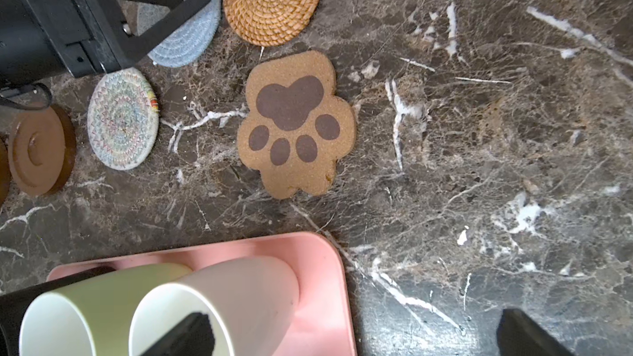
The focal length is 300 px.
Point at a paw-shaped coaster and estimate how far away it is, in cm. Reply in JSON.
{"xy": [298, 128], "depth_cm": 26.9}
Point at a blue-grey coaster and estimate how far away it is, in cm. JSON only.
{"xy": [179, 50], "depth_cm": 30.9}
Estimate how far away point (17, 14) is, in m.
0.189
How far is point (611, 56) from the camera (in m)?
0.205
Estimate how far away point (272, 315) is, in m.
0.214
